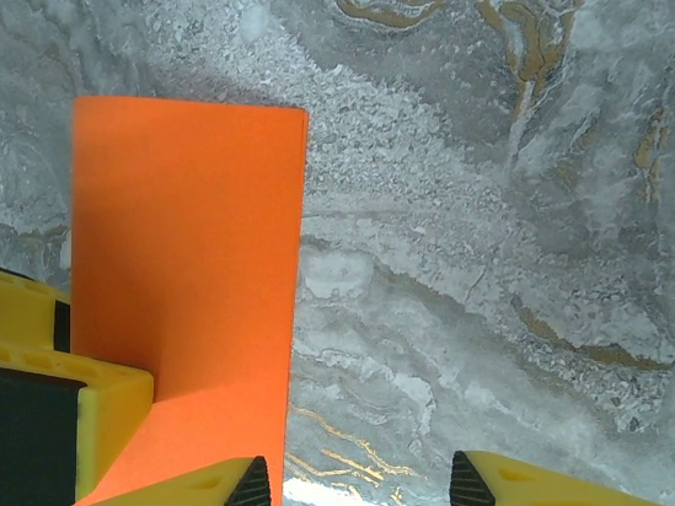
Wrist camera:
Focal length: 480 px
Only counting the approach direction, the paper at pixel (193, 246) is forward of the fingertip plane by 8.7 centimetres.
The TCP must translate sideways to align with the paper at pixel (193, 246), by 5.6 centimetres to the left.
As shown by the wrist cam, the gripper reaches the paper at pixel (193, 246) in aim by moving up.
